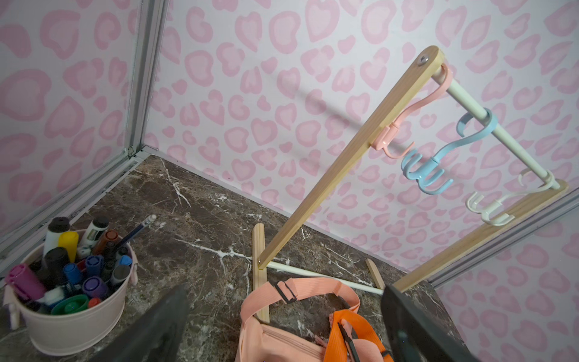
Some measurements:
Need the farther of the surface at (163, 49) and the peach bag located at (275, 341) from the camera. The surface at (163, 49).
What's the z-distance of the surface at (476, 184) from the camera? About 24.6 inches.
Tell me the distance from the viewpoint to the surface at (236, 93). About 19.7 inches.
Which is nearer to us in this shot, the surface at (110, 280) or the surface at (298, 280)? The surface at (110, 280).
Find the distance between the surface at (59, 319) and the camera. About 7.5 inches.
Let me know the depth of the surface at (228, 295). About 15.4 inches.
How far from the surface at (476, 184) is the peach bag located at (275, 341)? About 28.2 inches.
